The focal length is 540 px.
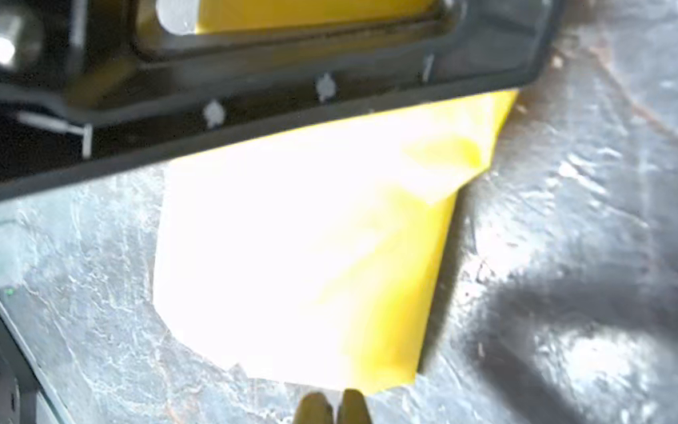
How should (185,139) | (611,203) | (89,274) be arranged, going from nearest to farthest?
(185,139), (611,203), (89,274)

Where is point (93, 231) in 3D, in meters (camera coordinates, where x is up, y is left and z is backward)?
(-0.006, 0.108, -0.239)

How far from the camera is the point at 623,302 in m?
0.091

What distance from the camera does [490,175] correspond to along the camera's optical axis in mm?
102

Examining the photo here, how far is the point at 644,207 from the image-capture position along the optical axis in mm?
85

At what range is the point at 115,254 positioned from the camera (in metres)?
0.227

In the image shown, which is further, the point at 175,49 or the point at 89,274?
the point at 89,274

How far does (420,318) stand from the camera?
0.372ft

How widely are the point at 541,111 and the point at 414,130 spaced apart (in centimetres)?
2.3

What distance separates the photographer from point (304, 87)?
7.1cm

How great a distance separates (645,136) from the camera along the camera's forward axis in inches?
3.25

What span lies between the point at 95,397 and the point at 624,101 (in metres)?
0.258

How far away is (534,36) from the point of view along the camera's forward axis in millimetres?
72

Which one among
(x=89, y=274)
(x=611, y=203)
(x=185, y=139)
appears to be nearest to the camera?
(x=185, y=139)

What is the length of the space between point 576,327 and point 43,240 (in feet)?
0.900

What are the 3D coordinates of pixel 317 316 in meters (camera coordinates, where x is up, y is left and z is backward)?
(-0.018, 0.004, -0.107)

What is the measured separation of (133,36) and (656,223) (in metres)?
0.084

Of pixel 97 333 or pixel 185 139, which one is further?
pixel 97 333

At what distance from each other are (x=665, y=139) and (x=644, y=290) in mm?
23

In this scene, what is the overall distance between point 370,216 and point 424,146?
16mm

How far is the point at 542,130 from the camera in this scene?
9.3cm

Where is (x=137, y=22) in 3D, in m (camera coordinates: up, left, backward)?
(0.027, 0.031, -0.078)
